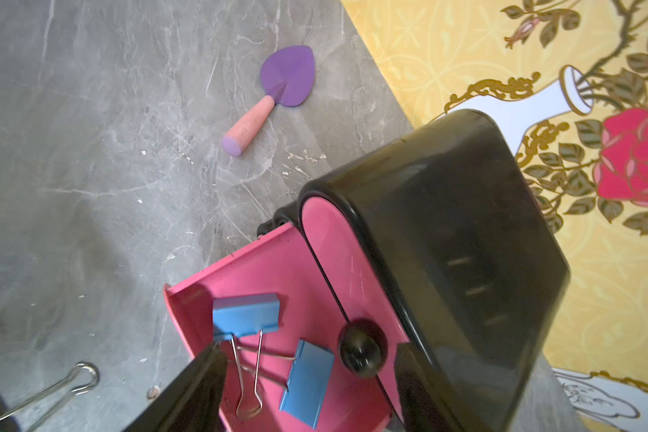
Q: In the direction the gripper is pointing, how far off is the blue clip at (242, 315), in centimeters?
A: 7.3
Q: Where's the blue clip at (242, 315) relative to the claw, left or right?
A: left
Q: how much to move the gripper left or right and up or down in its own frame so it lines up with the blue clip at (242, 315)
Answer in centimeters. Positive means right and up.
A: (-5.0, -6.0)
